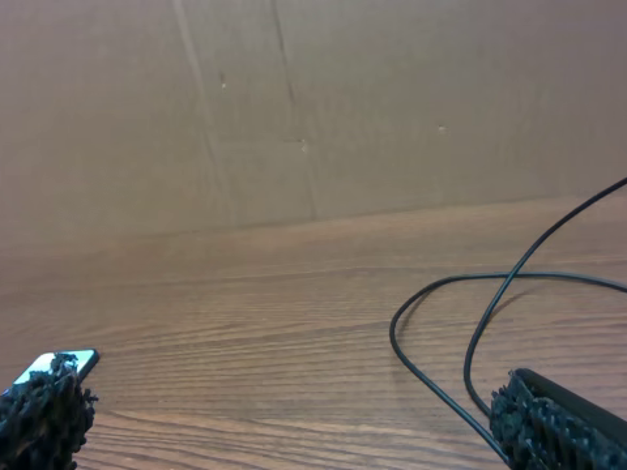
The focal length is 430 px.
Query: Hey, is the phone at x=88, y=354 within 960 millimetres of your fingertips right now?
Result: Yep
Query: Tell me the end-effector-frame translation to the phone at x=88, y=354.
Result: Left: 224 millimetres, down: 228 millimetres and forward: 275 millimetres
